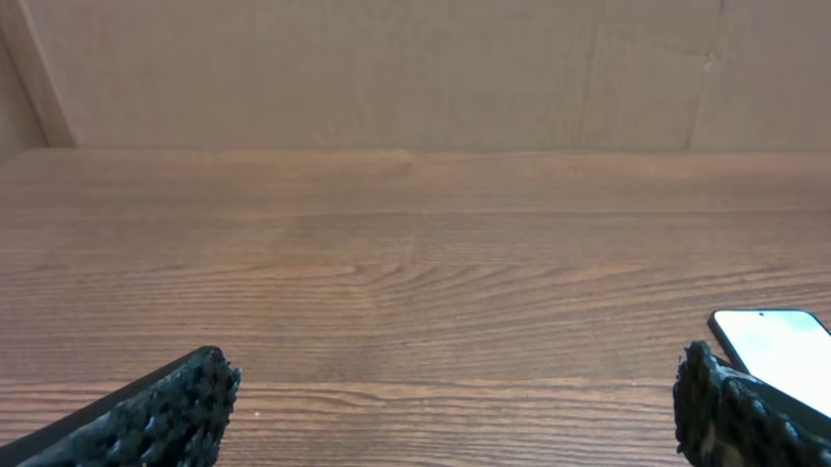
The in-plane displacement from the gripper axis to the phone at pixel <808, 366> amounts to 23cm right and 16cm down.
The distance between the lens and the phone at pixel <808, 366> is 30cm.
